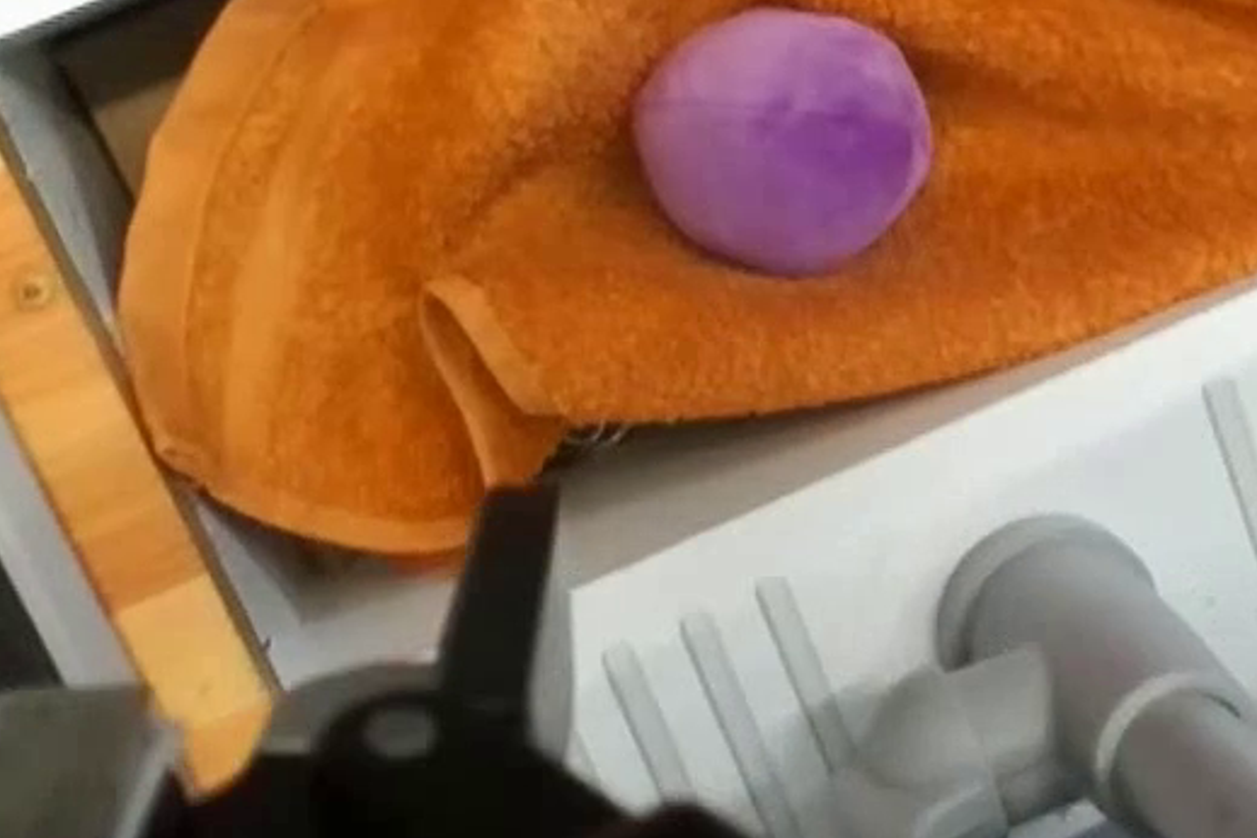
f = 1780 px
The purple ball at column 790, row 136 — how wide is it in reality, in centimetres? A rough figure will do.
6 centimetres
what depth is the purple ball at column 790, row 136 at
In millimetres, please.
390 millimetres
